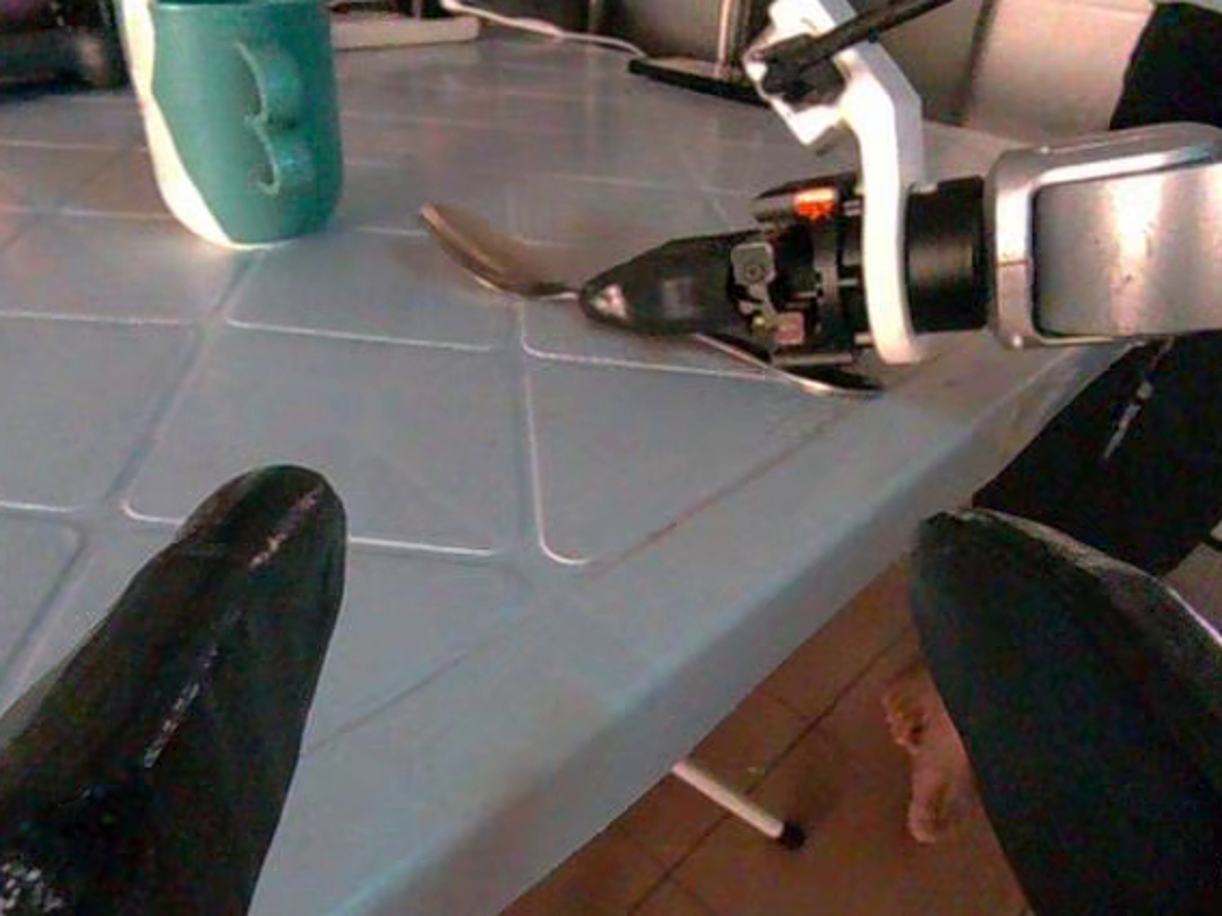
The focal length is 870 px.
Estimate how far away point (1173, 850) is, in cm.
6.1
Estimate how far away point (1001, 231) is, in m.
0.233
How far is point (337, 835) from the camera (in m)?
0.149
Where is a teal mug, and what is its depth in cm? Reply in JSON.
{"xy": [229, 63], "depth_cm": 30.8}
